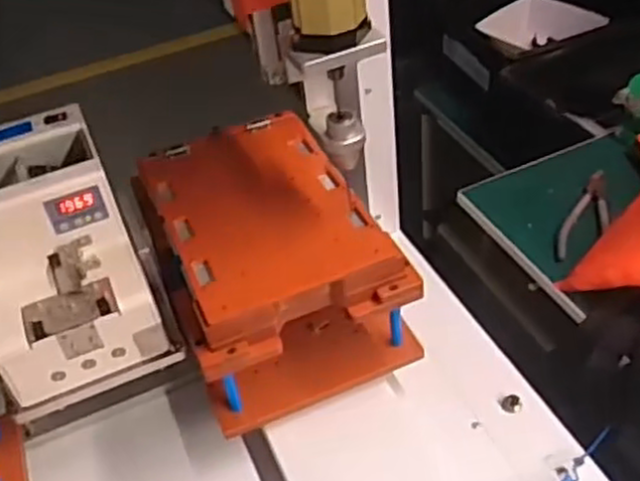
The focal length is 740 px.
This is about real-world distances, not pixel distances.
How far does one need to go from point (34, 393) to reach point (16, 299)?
7.7 centimetres

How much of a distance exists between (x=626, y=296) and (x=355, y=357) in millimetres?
262

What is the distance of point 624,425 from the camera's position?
2.199ft

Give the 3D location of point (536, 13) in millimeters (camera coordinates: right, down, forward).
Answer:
(468, -490, 1600)

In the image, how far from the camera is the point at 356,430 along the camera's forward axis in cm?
64.3

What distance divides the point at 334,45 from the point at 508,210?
0.387 m

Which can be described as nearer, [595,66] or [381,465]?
[381,465]

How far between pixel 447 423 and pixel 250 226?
249mm

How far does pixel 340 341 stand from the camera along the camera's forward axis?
2.268 ft

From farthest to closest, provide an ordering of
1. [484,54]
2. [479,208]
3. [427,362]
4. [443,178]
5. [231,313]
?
1. [443,178]
2. [484,54]
3. [479,208]
4. [427,362]
5. [231,313]

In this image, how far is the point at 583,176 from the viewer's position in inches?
33.33

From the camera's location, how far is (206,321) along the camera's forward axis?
0.565 meters

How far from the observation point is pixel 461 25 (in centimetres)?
145.8

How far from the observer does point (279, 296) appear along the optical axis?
0.580 meters

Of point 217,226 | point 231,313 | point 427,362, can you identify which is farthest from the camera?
point 427,362

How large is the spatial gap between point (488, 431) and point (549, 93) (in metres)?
0.816

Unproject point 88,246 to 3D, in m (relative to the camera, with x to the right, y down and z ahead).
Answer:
(-0.194, 0.005, 0.623)

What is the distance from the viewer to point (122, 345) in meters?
0.599

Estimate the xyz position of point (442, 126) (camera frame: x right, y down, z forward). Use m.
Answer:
(0.256, -0.239, 1.554)

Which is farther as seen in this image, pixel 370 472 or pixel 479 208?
pixel 479 208

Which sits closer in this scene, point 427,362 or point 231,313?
point 231,313

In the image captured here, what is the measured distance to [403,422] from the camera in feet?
2.160

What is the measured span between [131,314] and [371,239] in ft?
0.664
